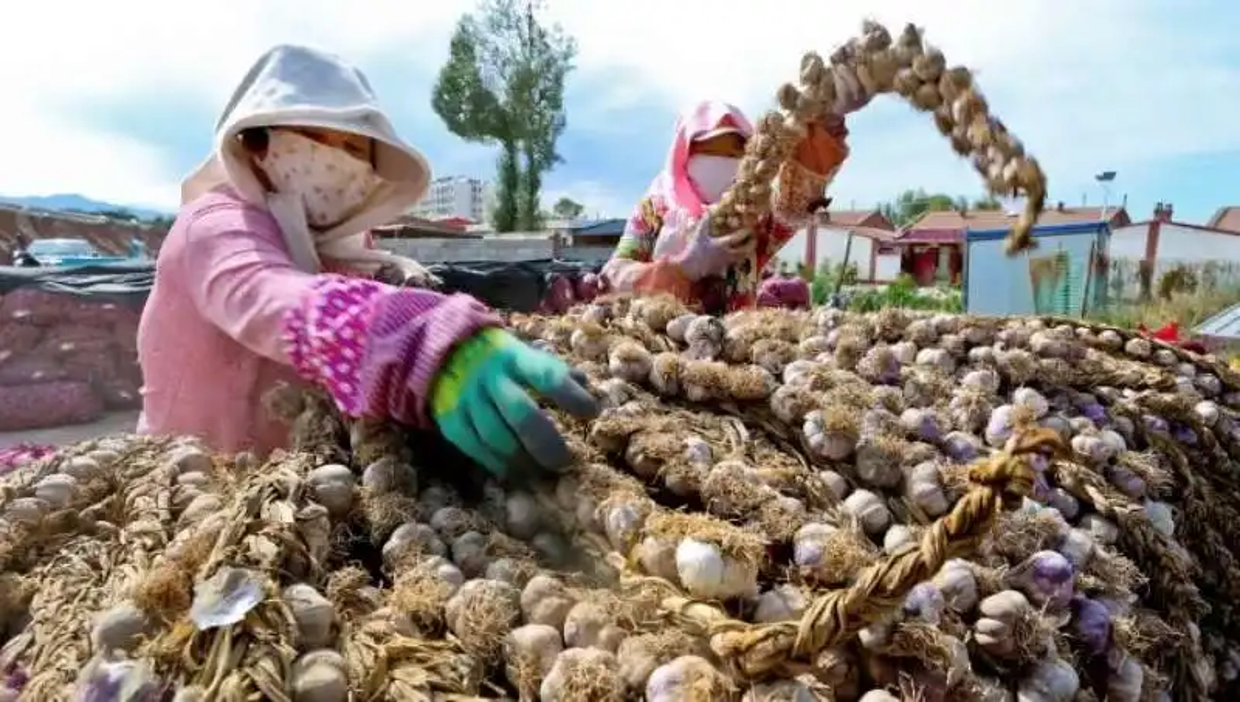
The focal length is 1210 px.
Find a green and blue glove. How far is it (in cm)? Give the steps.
Pixel: (506, 403)
Edges: (440, 368), (571, 456)
Size in the image = sqrt((571 - 440)**2 + (456 - 368)**2) = 158 px
Actual size ~ 18.9 cm
Depth = focal length * actual size / size in the image = 1210 * 18.9 / 158 = 144.7 cm
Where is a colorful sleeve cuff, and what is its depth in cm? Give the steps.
Pixel: (378, 343)
Edges: (285, 346), (498, 323)
Size in the image = sqrt((498 - 285)**2 + (346 - 323)**2) = 214 px
Actual size ~ 26.6 cm
Depth = focal length * actual size / size in the image = 1210 * 26.6 / 214 = 150.4 cm
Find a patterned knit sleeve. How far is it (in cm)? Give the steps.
Pixel: (326, 316)
Edges: (186, 251), (437, 369)
Size in the image = sqrt((437 - 186)**2 + (369 - 251)**2) = 277 px
Actual size ~ 35.8 cm
Depth = focal length * actual size / size in the image = 1210 * 35.8 / 277 = 156.4 cm
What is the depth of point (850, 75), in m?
2.270
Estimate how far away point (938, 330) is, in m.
1.940
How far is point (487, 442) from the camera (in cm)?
144.2
